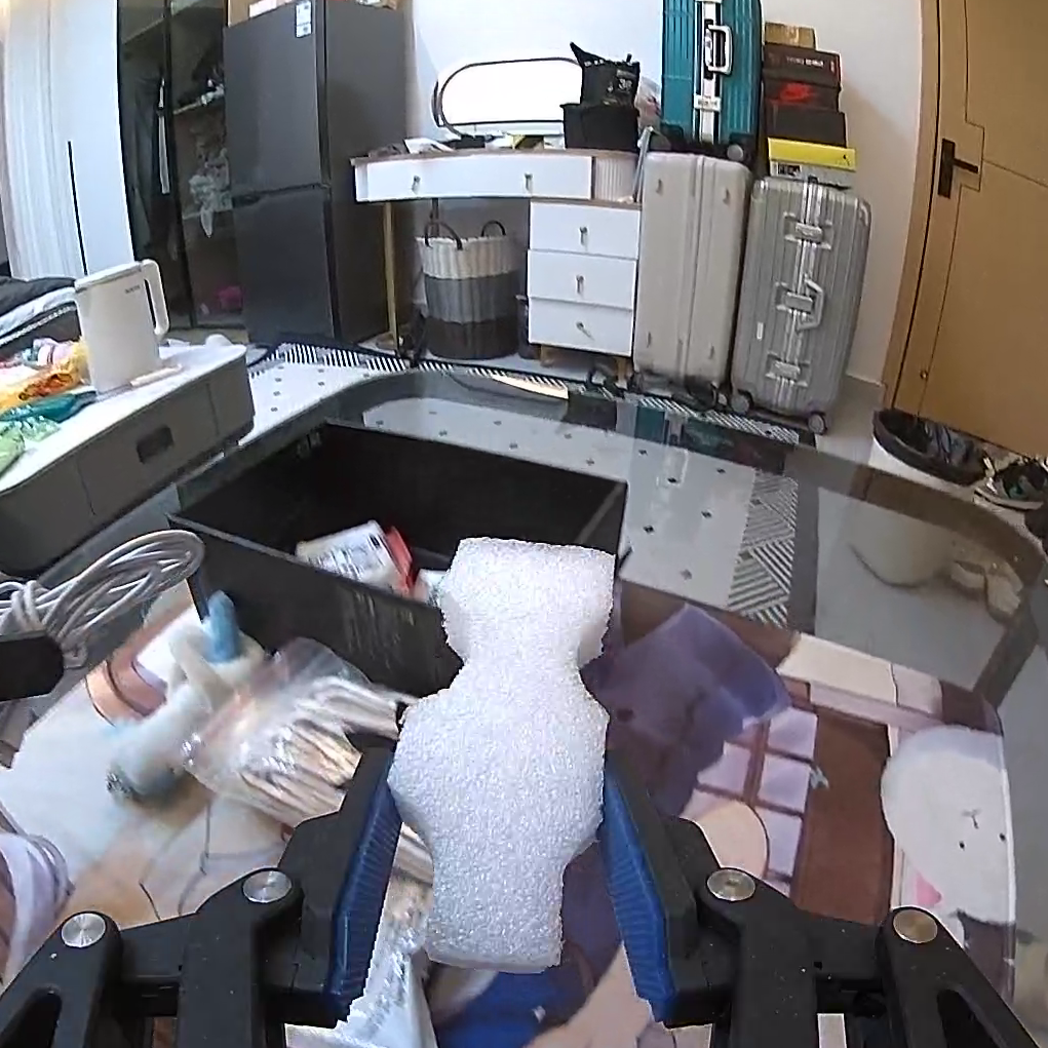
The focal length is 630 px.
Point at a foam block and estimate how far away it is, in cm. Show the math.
Position in the image: (497, 766)
Endpoints: (397, 746), (602, 764)
Span in the image = sqrt((602 - 397)**2 + (764 - 746)**2) = 206 px
Physical span ~ 3.7 cm
Distance = focal length * physical span / span in the image = 630 * 3.7 / 206 = 11.3 cm
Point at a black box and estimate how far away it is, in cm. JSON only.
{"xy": [338, 478], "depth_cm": 35.2}
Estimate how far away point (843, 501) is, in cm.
45.4
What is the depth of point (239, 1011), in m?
0.051
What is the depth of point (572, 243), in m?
1.673
